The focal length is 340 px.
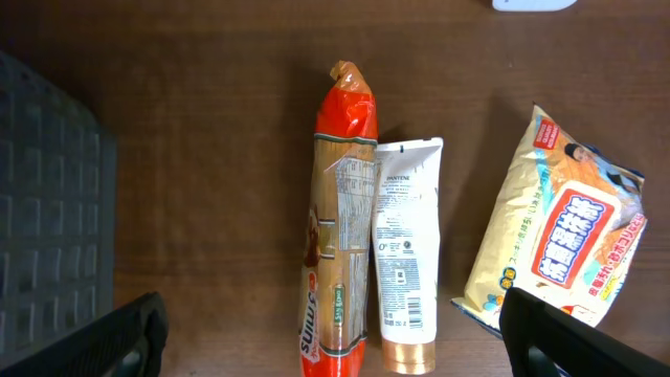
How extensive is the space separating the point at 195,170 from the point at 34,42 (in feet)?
0.803

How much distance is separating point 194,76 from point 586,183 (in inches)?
15.96

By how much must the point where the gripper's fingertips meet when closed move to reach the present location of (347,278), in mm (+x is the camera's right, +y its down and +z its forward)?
(10, 39, 186)

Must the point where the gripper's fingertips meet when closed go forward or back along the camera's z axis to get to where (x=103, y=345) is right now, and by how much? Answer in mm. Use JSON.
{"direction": "back", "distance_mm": 23}

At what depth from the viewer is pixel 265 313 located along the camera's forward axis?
1.127 ft

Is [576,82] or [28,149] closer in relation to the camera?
[28,149]

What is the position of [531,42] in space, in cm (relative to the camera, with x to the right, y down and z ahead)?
(21.5, -16.2, 37.1)

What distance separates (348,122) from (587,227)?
0.234m

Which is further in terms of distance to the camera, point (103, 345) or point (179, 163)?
point (179, 163)

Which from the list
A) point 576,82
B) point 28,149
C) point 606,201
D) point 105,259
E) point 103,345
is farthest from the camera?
point 576,82

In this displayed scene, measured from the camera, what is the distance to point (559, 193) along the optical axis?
304mm

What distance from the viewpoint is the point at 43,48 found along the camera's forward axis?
383mm

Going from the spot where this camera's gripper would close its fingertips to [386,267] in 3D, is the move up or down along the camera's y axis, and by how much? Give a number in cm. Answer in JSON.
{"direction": "down", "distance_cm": 3.7}

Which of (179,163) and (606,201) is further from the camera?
(179,163)

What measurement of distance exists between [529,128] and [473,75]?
0.283 feet

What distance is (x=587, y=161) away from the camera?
300 millimetres

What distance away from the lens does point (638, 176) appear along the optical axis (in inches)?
13.13

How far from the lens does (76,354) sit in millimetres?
66

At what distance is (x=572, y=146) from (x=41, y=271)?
0.446 meters

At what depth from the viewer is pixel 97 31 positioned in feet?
1.261

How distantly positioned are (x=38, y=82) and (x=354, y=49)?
0.933 feet

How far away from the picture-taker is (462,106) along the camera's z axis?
36.4cm

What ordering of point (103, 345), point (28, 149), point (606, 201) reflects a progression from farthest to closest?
point (606, 201)
point (28, 149)
point (103, 345)

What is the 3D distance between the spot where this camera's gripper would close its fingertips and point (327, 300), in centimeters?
19.0

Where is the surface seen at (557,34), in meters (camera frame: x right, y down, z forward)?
(0.244, -0.172, 0.371)

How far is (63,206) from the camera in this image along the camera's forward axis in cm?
27.3

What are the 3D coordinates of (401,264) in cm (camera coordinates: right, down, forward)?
(6.0, 6.8, 31.1)
